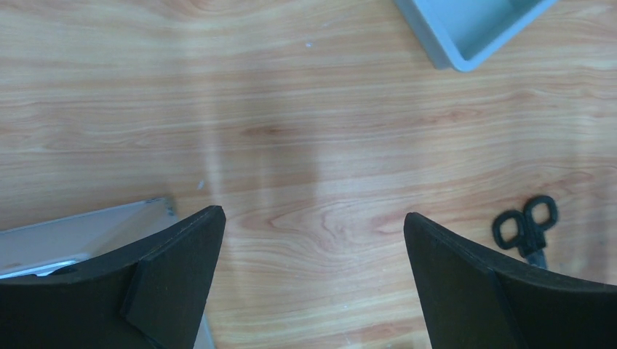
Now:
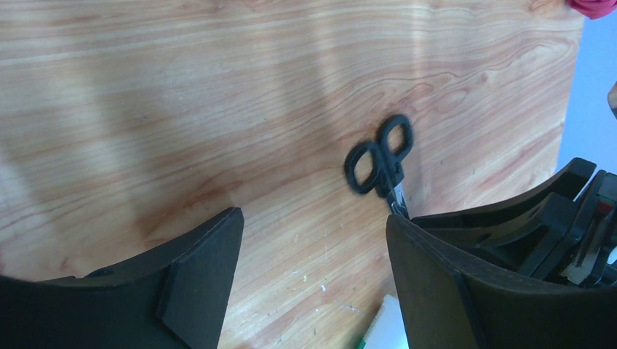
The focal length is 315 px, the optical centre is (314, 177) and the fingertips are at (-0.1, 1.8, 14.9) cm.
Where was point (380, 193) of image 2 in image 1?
[522, 253]
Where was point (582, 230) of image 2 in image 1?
out of view
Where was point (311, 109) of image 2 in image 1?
[471, 179]
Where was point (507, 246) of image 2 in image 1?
out of view
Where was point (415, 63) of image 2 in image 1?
[574, 156]
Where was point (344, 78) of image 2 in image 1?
[505, 162]
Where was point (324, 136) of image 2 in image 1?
[484, 197]
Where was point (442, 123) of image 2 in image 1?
[603, 207]
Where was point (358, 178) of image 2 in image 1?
[503, 236]
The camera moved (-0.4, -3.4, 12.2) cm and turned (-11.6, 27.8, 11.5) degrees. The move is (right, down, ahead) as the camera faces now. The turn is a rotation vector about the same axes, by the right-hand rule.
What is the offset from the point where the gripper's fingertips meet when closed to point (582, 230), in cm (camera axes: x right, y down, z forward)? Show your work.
Match in image 1: out of view, so can't triangulate
Estimated depth ≈ 13.6 cm
Right of the camera ≈ 11.8 cm
Down from the camera ≈ 2.3 cm
Offset = (right, down, depth) - fingertips = (11.8, 2.3, 13.6) - (-0.1, 1.8, 14.9) = (11.9, 0.5, -1.3) cm
Would the fingertips close on that exact spot? no
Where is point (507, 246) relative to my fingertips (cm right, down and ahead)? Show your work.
Match in image 1: out of view, so can't triangulate
Estimated depth ≈ 16.3 cm
Right of the camera = (x - centre x) × depth / focal length = (507 - 314) × 16.3 / 315 = 10.0 cm
Down from the camera = (y - centre y) × depth / focal length = (246 - 177) × 16.3 / 315 = 3.6 cm
Offset = (right, down, depth) - fingertips = (10.0, 3.6, 16.3) - (-0.1, 1.8, 14.9) = (10.1, 1.8, 1.4) cm
Would the fingertips close on that exact spot? no
